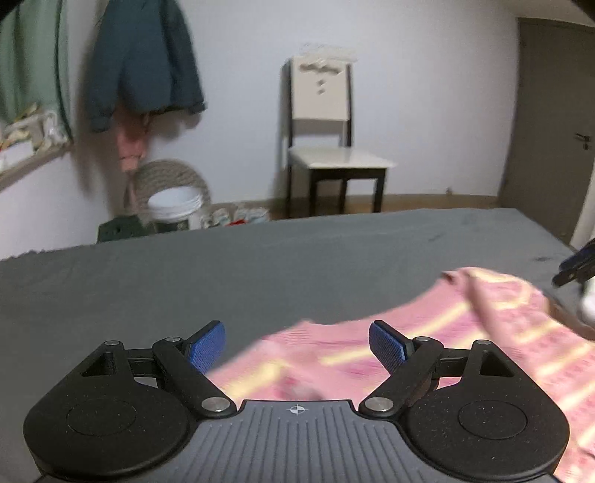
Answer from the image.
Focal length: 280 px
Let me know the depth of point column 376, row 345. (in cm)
13.3 centimetres
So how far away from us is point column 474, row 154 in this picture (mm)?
1811 millimetres
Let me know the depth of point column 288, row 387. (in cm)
20.6 centimetres
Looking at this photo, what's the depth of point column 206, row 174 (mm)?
1478 millimetres
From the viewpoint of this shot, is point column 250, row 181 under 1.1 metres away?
no
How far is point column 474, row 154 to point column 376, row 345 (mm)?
2342 millimetres
